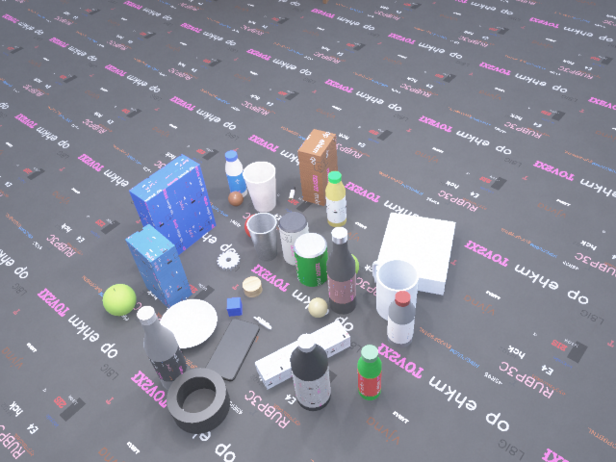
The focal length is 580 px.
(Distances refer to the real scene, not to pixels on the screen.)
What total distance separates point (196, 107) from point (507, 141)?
95.7cm

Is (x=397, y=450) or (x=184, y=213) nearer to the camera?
(x=397, y=450)

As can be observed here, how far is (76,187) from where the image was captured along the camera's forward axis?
1641mm

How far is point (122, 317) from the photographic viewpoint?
1318mm

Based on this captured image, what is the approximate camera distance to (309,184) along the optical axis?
4.859 ft

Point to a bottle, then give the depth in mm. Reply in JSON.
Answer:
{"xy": [162, 347], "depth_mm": 1076}

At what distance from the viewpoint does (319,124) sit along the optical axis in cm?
175.8

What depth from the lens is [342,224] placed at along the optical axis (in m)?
1.459

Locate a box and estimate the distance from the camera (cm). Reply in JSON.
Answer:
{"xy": [278, 360], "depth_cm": 116.9}

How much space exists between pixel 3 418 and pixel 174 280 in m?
0.429

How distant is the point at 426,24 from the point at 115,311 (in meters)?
1.520

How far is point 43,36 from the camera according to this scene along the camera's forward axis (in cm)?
228.4

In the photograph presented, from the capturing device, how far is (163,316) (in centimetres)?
128.2

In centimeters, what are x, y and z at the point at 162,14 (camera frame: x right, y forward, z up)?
(-58.4, 233.4, 86.5)

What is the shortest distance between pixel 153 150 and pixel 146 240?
0.566m

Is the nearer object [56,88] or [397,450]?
[397,450]

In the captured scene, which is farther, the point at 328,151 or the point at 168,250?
the point at 328,151

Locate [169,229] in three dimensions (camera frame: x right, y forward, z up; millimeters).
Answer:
(-324, 1368, 3)

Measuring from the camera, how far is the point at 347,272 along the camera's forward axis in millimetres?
1179
